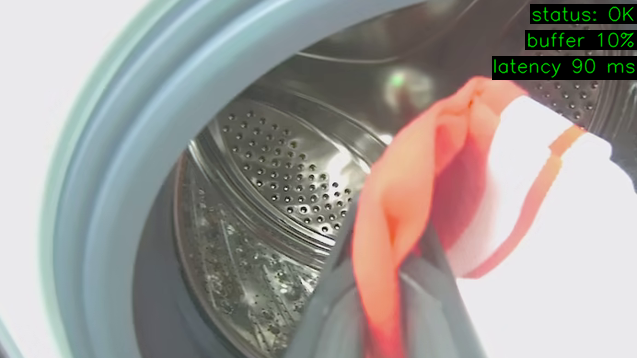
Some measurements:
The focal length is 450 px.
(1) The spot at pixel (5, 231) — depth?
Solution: 19.3 centimetres or so.
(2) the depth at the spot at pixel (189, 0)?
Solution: 14.1 centimetres or so.
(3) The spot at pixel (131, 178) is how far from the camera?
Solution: It's roughly 17.2 centimetres from the lens.
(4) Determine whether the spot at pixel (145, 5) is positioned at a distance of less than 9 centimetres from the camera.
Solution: nope
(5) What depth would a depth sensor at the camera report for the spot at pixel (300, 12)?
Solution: Maybe 13.6 centimetres.
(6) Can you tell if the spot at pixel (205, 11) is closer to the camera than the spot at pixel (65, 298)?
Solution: yep
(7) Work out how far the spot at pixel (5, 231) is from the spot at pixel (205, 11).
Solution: 12.3 centimetres or so.
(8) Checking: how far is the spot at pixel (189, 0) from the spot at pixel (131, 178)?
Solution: approx 6.7 centimetres
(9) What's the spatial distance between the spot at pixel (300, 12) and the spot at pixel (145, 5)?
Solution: Around 4.7 centimetres.
